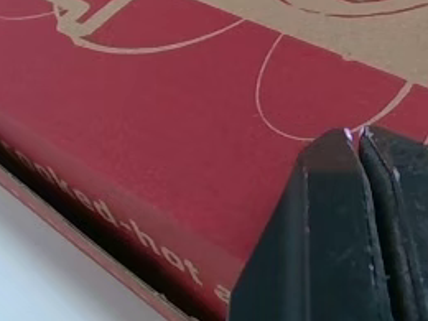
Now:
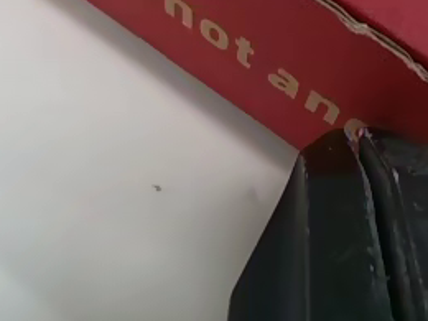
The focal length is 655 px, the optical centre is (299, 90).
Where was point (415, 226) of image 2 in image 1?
on the gripper
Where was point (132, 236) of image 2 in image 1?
out of view
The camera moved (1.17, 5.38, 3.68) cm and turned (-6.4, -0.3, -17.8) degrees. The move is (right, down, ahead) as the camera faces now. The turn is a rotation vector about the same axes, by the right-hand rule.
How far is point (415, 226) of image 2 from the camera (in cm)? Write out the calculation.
Same point in image 1: it moves with the camera, so can't triangulate
Estimated depth ≈ 7.0 cm
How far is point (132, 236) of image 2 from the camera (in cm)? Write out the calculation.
Same point in image 1: out of view, so can't triangulate
Estimated depth ≈ 11.6 cm
